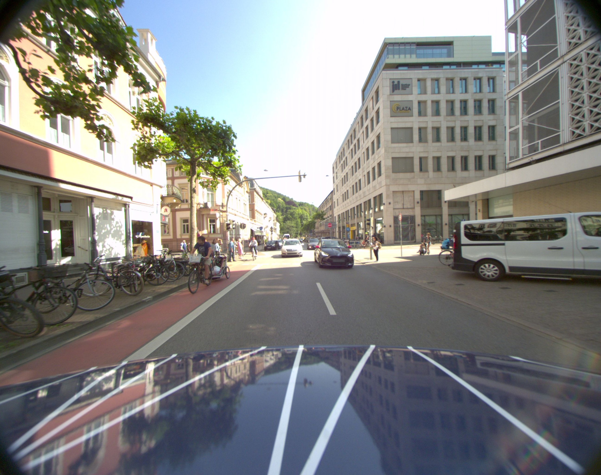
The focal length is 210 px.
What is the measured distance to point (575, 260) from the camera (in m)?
5.35

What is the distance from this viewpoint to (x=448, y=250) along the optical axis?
386 inches

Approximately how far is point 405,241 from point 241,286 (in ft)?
96.1

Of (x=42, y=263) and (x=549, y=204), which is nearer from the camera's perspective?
(x=42, y=263)

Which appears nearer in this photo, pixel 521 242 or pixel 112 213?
pixel 521 242

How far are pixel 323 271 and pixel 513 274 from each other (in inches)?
268

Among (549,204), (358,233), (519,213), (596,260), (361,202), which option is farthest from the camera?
(358,233)

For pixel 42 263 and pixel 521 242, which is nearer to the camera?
pixel 521 242

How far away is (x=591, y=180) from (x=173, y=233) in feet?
120

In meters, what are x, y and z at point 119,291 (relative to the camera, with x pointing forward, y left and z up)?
(5.70, 4.94, -1.39)

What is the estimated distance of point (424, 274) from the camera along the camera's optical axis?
870cm

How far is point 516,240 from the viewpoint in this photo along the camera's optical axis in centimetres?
603

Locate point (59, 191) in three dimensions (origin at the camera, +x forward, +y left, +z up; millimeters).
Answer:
(9034, 10355, 2045)

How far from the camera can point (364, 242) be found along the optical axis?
2643 centimetres

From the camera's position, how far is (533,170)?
32.5 ft

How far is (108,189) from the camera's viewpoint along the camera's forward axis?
1143 cm

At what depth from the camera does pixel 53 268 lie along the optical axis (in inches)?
385

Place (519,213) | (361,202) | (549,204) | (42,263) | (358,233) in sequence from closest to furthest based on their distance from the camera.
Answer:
1. (42,263)
2. (549,204)
3. (519,213)
4. (361,202)
5. (358,233)

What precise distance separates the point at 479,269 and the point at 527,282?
3.41ft

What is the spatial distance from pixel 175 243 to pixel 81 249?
19.4 meters

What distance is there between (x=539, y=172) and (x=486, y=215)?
22.1 ft

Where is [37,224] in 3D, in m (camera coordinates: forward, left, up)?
(8.27, 10.34, 0.61)

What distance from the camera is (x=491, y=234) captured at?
6396 mm
